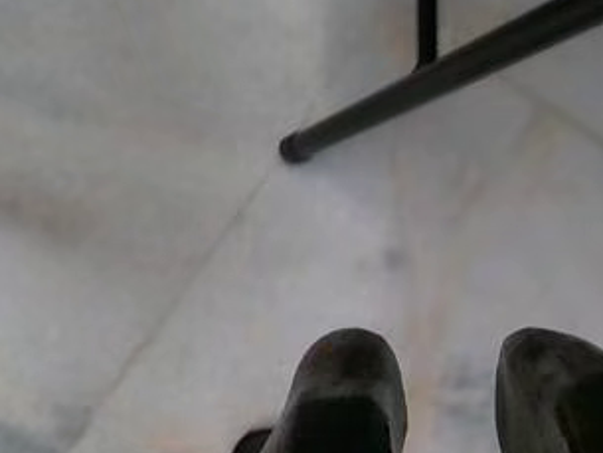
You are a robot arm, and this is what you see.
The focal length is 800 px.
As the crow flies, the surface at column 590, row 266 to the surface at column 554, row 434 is 61.2 cm.
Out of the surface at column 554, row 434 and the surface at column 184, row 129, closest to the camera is the surface at column 554, row 434.
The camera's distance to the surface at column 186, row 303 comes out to 65.7 cm.
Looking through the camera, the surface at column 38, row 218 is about 67.5 cm away.
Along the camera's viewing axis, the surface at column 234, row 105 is 67.5 cm out.
